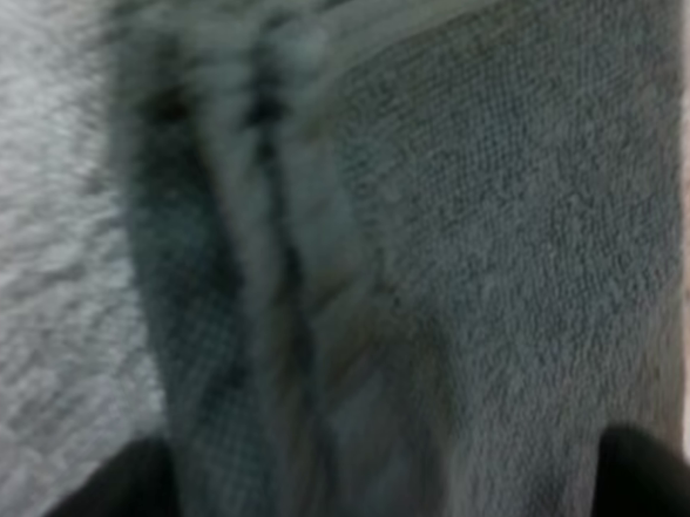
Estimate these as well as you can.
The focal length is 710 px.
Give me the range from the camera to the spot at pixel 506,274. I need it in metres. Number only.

0.174

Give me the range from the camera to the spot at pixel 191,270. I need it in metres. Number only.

0.117

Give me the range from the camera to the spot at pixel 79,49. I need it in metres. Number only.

0.102

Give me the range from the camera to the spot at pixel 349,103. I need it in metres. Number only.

0.131

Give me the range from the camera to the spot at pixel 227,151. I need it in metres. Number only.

0.116

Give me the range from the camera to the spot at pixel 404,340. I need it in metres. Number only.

0.154

